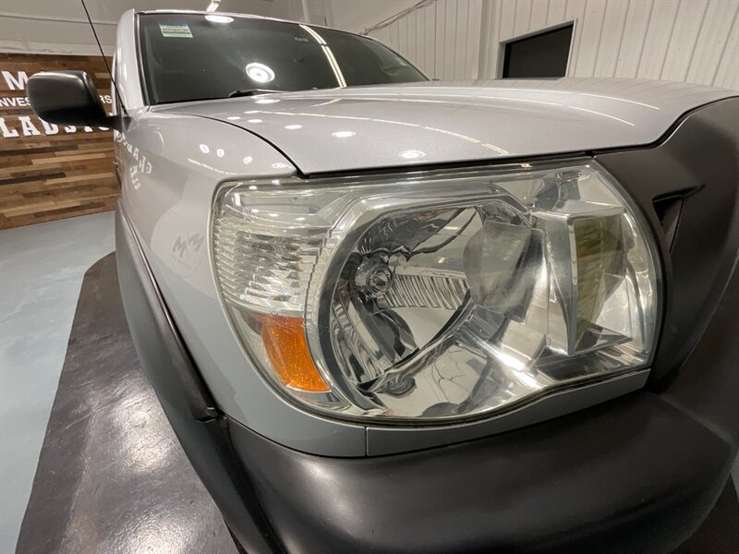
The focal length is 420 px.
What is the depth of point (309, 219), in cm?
54.6
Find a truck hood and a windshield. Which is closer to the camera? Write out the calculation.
Truck hood: pixel (454, 119), depth: about 65.3 cm
Windshield: pixel (255, 57), depth: about 162.2 cm
Depths: 65.3 < 162.2
Answer: truck hood
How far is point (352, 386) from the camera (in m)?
0.582
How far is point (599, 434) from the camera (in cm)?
63.6
